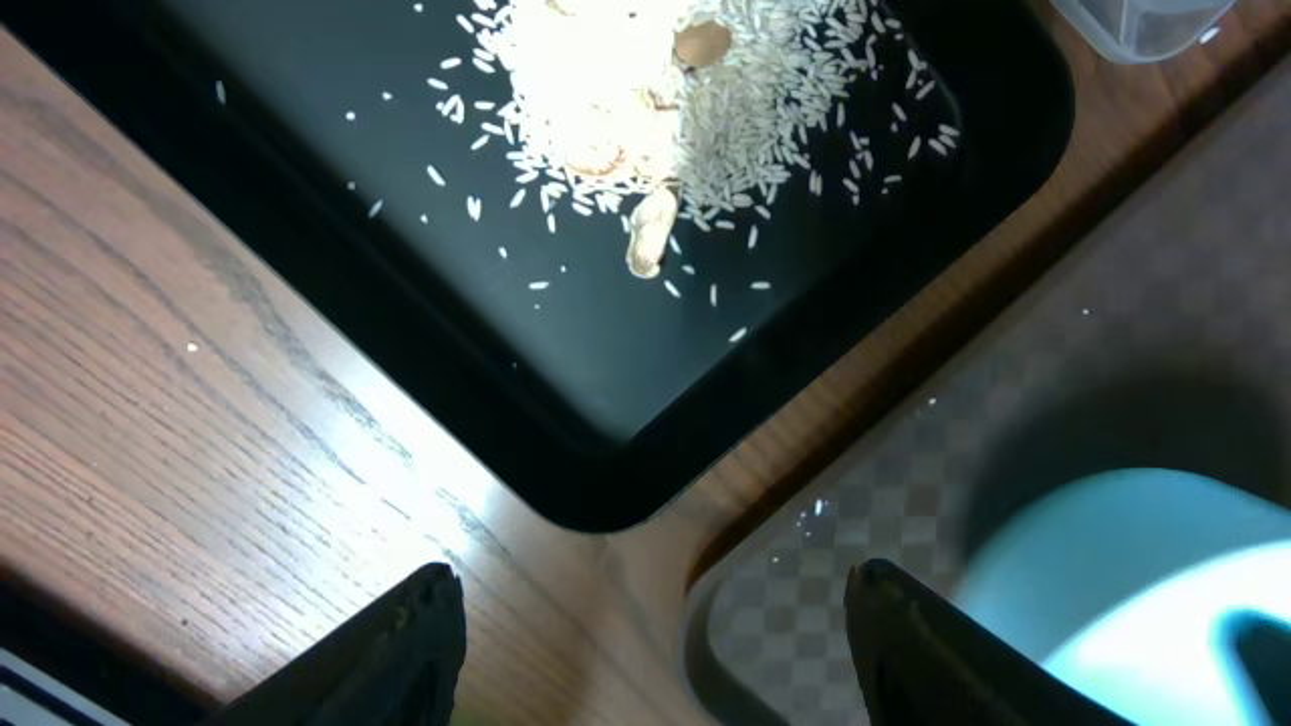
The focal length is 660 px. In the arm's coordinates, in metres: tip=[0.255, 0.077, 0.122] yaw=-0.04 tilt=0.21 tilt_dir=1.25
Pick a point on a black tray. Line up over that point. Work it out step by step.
Black tray: at (594, 390)
Where the gripper would land: (625, 367)
Gap right in the picture ≈ -0.011 m
Gap up in the picture ≈ -0.008 m
Picture right, in the arm's axes = (cos(yaw), sin(yaw)) = (cos(-0.04), sin(-0.04)) = (0.999, -0.040)
Picture up, in the arm's axes = (-sin(yaw), cos(yaw)) = (0.040, 0.999)
Move = gap right · picture right + gap up · picture up = -0.011 · (0.999, -0.040) + (-0.008) · (0.040, 0.999) = (-0.011, -0.008) m
New position = tip + move = (0.255, 0.077) + (-0.011, -0.008) = (0.244, 0.069) m
Length of the move = √((-0.011)² + (-0.008)²) = 0.014 m
Lined up before moving (within 0.02 m)? 0.014 < 0.02, so yes
